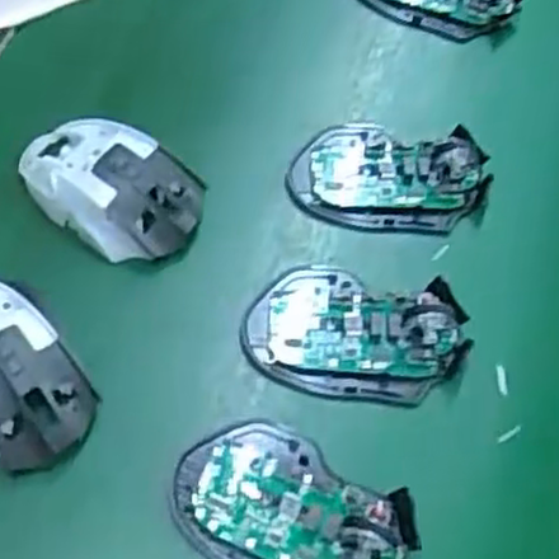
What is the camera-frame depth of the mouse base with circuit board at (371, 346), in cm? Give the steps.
Edges: (240, 325), (472, 347)
Real size parallel to the image plane ≈ 12.4 cm
Size in pixels = √((472 - 240)² + (347 - 325)²) = 233 px
Focal length ≈ 930 px
Distance from the camera = focal length × real size / size in pixels = 930 × 12.4 / 233 = 49.5 cm
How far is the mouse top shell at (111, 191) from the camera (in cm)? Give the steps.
Edges: (39, 136), (190, 243)
Real size parallel to the image plane ≈ 10.7 cm
Size in pixels = √((190 - 39)² + (243 - 136)²) = 185 px
Distance from the camera = focal length × real size / size in pixels = 930 × 10.7 / 185 = 53.8 cm
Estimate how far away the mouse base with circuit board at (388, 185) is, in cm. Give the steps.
Edges: (285, 175), (492, 182)
Real size parallel to the image plane ≈ 12.4 cm
Size in pixels = √((492 - 285)² + (182 - 175)²) = 207 px
Distance from the camera = focal length × real size / size in pixels = 930 × 12.4 / 207 = 55.7 cm
